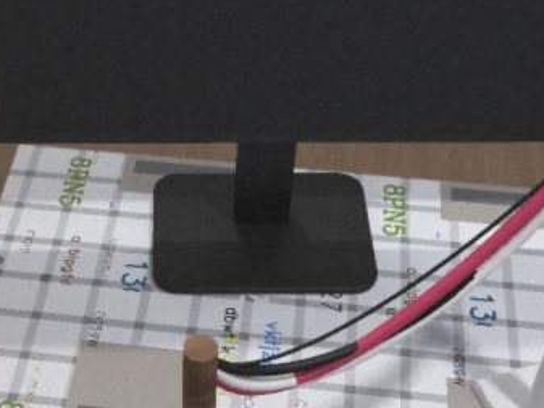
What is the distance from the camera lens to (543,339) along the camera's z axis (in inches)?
43.25

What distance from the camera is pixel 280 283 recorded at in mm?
1117

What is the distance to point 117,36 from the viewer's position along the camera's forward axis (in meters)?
1.00

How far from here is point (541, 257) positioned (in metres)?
1.18

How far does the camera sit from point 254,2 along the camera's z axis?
3.240 feet

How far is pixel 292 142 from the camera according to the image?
1095mm
